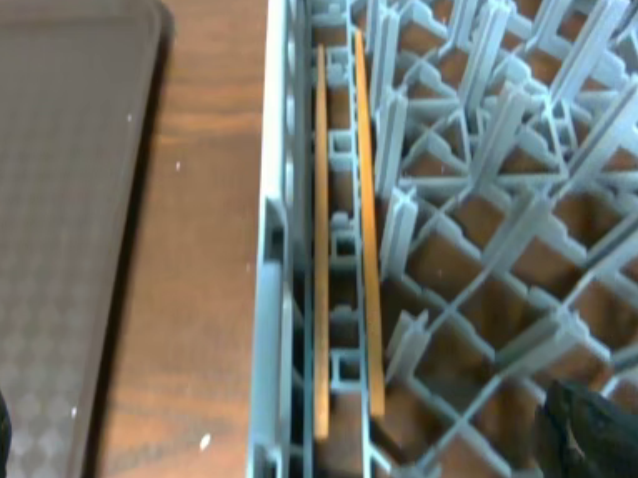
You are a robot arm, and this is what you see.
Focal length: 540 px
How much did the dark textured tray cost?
Can't tell from the photo.
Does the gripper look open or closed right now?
It looks open, with its dark fingertips apart at the two lower corners of the view.
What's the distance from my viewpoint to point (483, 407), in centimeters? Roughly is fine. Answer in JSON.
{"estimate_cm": 28}
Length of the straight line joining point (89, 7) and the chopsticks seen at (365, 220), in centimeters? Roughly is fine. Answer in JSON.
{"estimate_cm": 28}
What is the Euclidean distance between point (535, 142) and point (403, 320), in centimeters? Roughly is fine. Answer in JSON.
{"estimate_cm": 17}
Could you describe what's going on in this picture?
A pale grey-blue plastic rack with upright prongs and a lattice base sits on a brown wooden surface, with two thin wooden sticks lying in its narrow side section. A dark, textured tray lies to the left, and dark fingertips show at the lower corners.
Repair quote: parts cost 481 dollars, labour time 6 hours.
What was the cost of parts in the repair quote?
The parts cost 481 dollars.
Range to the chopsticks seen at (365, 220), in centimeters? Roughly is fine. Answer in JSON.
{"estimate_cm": 30}
